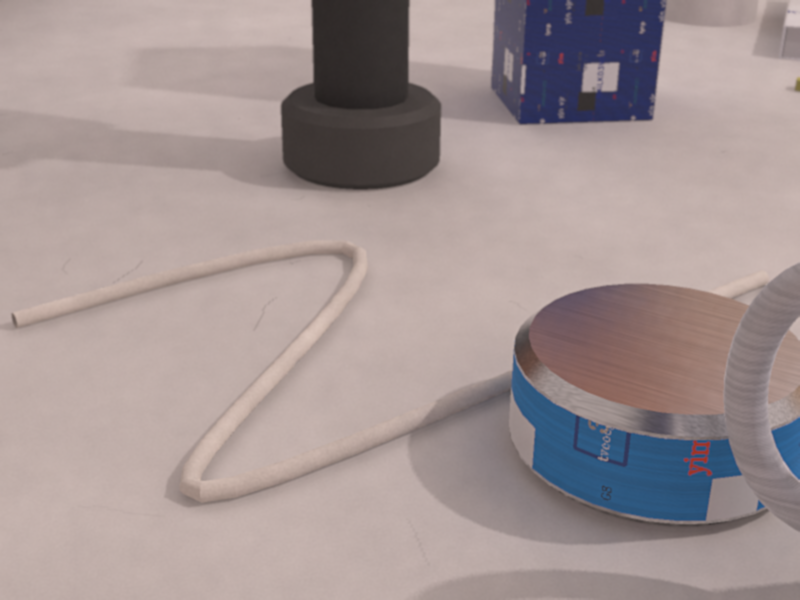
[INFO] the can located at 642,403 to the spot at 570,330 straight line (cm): 4.2
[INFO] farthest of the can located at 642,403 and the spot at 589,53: spot at 589,53
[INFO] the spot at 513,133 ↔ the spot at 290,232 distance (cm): 17.7
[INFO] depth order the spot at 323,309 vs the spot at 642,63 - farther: spot at 642,63
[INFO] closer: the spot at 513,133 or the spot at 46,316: spot at 46,316
